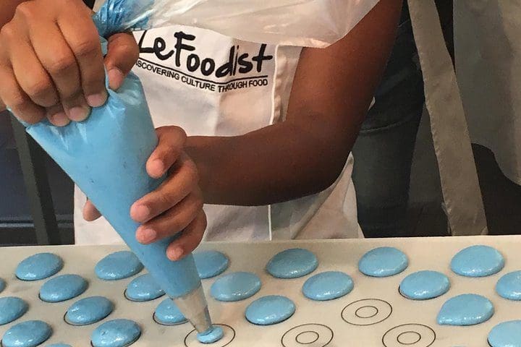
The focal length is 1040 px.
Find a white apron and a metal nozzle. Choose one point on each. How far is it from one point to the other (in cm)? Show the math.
White apron: at (229, 108), depth ≈ 106.6 cm
Metal nozzle: at (195, 309), depth ≈ 82.0 cm
Difference in the image plane ≈ 17.5 cm
Depth difference = 106.6 - 82.0 = 24.6 cm
Total distance = √(difference in the image plane² + depth difference²) = √(17.5² + 24.6²) = 30.2 cm
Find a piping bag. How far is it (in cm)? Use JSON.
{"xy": [124, 182], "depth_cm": 76.5}
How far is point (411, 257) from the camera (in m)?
0.882
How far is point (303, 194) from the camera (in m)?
1.061
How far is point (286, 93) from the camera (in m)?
1.092
